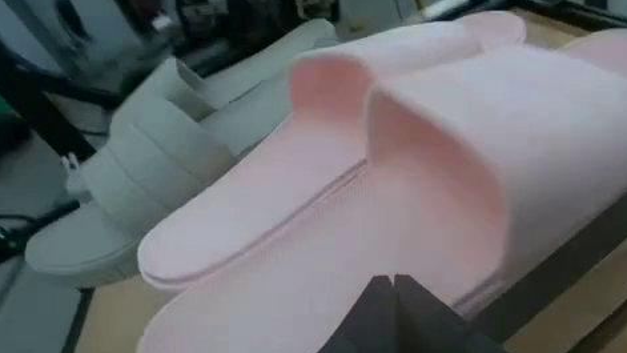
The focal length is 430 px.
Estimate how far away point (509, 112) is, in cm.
14.0
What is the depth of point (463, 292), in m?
0.132
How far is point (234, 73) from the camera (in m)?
0.380
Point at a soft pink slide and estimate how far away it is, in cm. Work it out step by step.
Position in the image: (305, 161)
Edge pixels: (140, 267), (444, 22)
Apparent size = sqrt((444 - 140)^2 + (267 - 22)^2) = 390 px
Physical size: about 20.0 cm
Distance = focal length * physical size / apparent size = 430 * 20.0 / 390 = 22.1 cm
